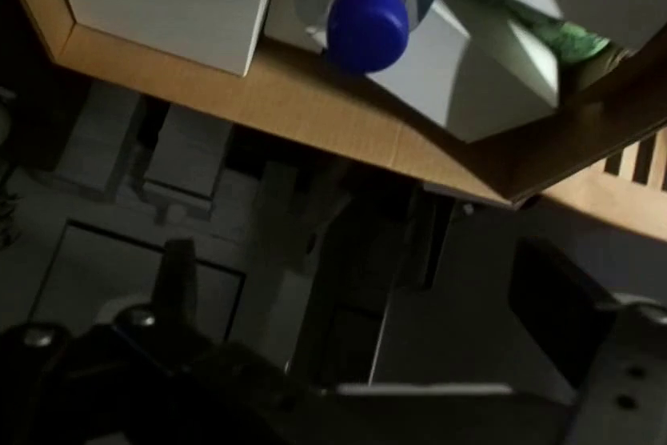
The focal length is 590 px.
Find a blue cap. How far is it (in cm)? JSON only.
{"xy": [367, 22], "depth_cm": 21.1}
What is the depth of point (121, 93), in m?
3.272
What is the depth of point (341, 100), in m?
0.480
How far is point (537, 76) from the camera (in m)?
0.401
